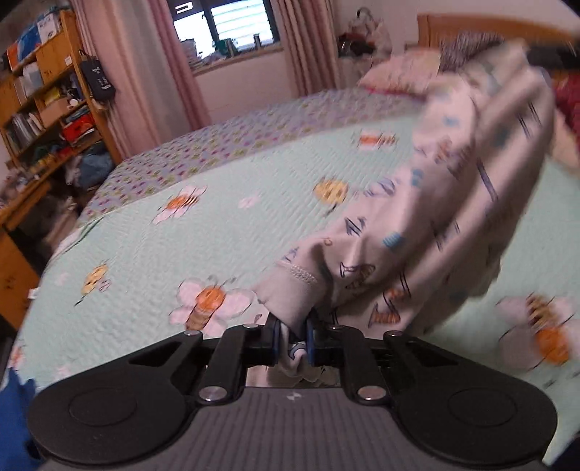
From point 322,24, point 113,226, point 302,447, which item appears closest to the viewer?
point 302,447

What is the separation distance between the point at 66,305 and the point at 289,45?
2.41m

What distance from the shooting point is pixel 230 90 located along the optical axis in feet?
6.66

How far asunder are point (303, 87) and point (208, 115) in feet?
2.88

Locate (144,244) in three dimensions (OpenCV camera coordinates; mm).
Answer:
(-354, -13, 571)

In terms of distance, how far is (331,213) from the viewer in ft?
1.65

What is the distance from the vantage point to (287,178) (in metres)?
0.65

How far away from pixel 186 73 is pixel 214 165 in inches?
63.29

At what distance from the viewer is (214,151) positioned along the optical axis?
3.204ft

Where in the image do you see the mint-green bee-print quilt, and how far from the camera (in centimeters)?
(203,254), 49.4 centimeters

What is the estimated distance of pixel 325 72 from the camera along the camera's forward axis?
202.4cm

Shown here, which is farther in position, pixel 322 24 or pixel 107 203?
pixel 322 24

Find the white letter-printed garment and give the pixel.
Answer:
(446,203)

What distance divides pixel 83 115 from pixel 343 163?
6.595 ft

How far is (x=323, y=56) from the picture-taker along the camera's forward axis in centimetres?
193.3

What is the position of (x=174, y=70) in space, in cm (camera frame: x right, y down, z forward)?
(-98.0, -146.5, 170.1)

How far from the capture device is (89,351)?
13.98 inches

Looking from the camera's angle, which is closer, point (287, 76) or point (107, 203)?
point (107, 203)

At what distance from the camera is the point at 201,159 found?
946 mm
